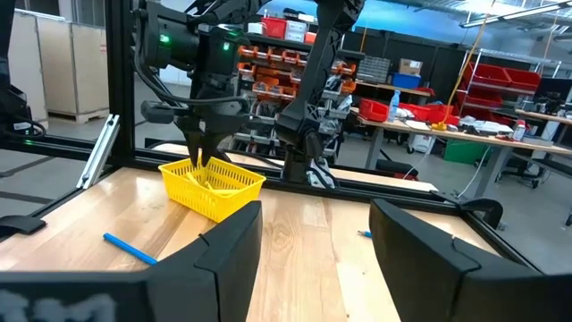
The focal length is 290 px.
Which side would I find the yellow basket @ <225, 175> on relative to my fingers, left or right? left
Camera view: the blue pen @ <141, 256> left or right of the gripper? left
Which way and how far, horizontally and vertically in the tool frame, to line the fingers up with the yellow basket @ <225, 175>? 0.127 meters left, 0.157 meters down
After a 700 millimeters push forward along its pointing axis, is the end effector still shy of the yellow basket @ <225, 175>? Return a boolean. false
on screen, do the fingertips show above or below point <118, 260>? above
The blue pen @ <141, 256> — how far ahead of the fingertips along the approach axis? 0.192 meters
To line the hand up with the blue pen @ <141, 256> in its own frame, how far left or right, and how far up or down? 0.192 meters left, 0.177 meters down
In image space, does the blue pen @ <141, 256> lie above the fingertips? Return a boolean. false
